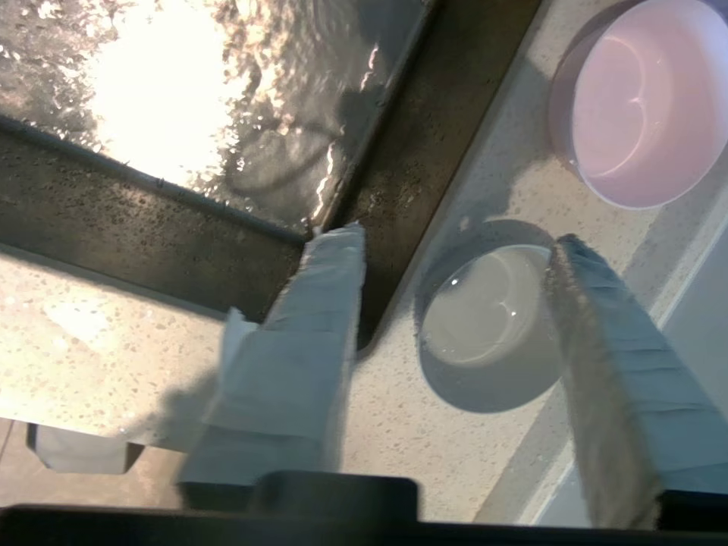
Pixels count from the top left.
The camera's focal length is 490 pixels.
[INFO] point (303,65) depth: 0.491 m
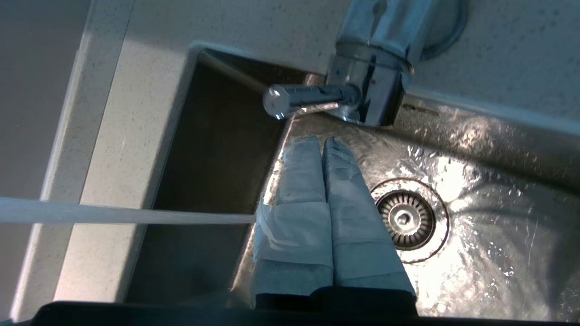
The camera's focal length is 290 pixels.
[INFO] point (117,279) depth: 0.382 m
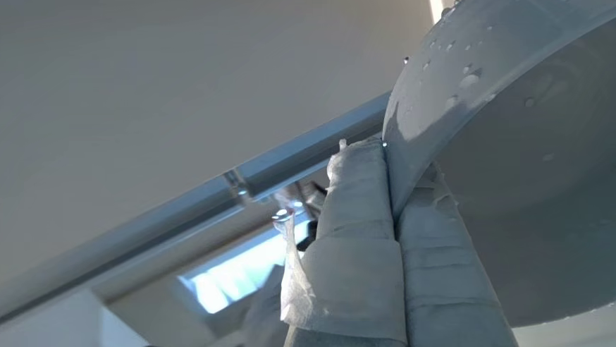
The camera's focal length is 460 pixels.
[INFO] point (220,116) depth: 0.500 m
